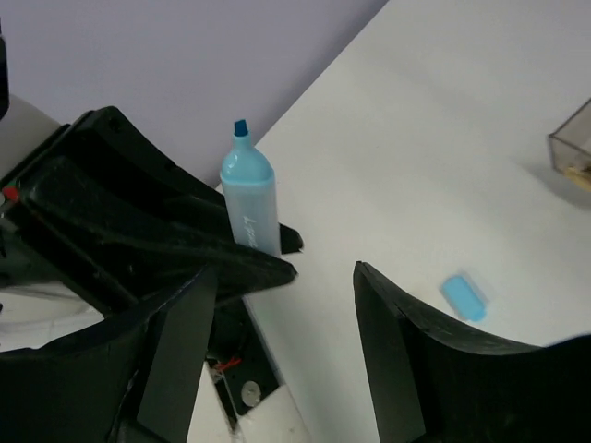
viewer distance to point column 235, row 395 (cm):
47.4
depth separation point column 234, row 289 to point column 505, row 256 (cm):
15.4
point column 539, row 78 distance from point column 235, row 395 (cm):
51.6
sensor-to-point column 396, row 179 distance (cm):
44.6
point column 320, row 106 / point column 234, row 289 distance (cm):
43.9
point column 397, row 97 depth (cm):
48.7
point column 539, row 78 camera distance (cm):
38.5
